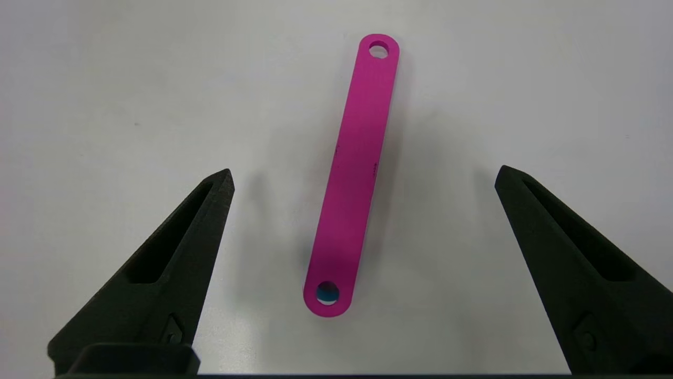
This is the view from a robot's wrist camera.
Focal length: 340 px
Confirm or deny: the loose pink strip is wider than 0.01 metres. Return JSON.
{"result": true}
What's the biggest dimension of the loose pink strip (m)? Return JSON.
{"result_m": 0.131}
